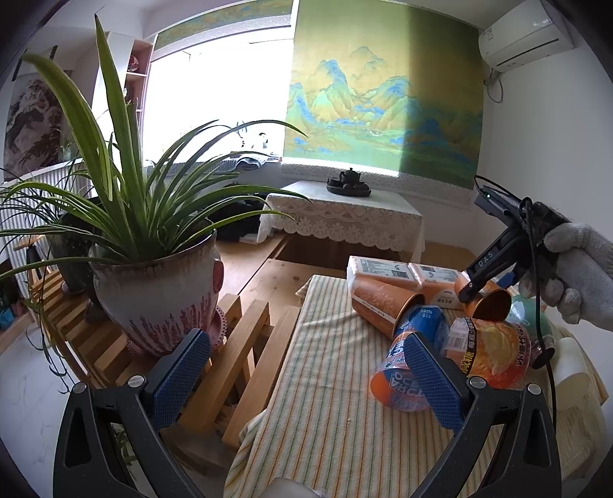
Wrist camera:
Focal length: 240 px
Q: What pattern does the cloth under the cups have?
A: The cloth has a pattern of thin stripes.
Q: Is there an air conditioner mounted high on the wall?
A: Yes, a white air conditioner is mounted high on the wall at the right.
Q: Between the potted spider plant at column 153, row 276 and pixel column 328, row 313, how far is it in centimetres? No need to be exact.
A: About 25 centimetres
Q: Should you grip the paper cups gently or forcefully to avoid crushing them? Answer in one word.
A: Gently
